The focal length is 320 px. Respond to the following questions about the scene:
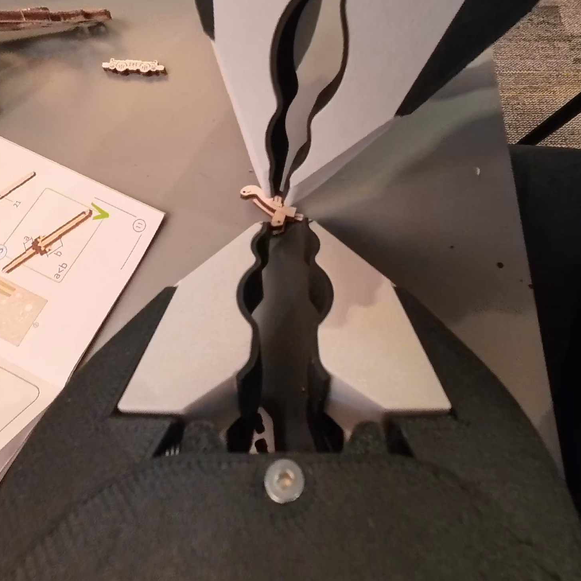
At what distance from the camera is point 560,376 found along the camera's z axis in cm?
15.1

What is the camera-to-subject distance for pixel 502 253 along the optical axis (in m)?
0.153

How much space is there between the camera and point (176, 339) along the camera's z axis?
3.12 inches

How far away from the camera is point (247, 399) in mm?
76

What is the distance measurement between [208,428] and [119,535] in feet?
0.061

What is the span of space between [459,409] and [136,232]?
14.4 cm

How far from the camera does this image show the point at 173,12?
6.48 inches

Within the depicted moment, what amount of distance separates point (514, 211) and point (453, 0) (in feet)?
0.394

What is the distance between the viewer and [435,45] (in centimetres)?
7.2

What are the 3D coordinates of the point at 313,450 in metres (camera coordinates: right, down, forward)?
(0.009, 0.065, 0.142)

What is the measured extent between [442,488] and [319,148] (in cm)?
9.4

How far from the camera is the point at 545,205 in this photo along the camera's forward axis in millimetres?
169

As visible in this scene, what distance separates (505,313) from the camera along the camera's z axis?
0.492ft

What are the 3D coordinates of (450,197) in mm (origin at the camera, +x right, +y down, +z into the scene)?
(79, -47, 156)

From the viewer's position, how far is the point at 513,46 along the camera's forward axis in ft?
3.050

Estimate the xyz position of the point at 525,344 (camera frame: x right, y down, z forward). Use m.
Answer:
(0.105, 0.023, 0.148)

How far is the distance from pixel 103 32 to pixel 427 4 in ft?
0.603

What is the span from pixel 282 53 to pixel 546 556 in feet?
0.394
